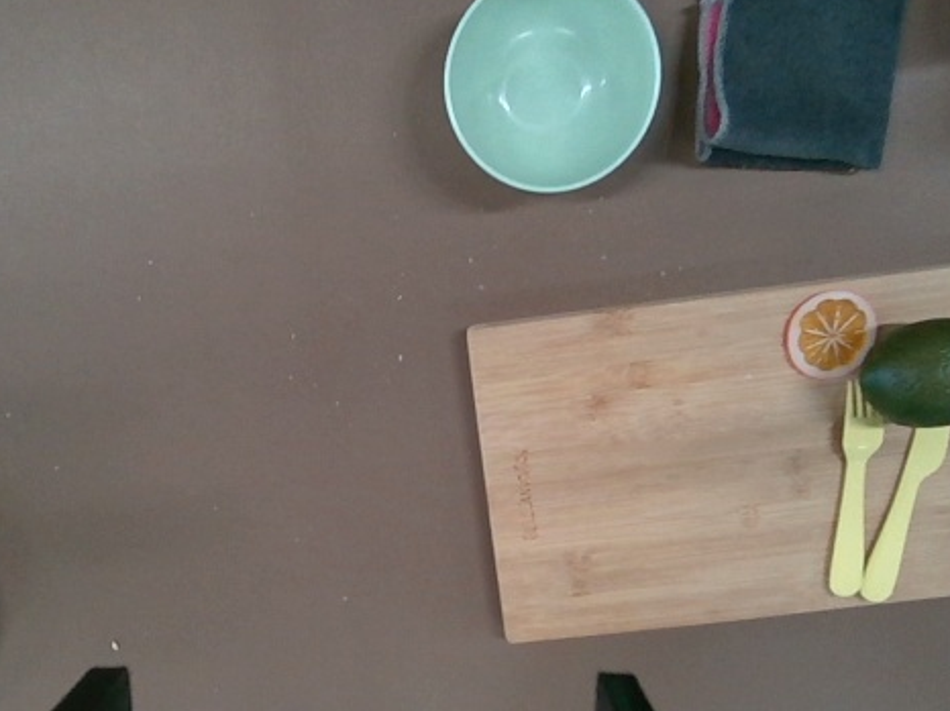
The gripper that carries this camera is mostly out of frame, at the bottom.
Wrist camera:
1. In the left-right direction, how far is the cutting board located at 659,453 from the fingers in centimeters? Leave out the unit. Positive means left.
-17.5
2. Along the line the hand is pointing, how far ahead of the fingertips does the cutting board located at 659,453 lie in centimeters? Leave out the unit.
37.1
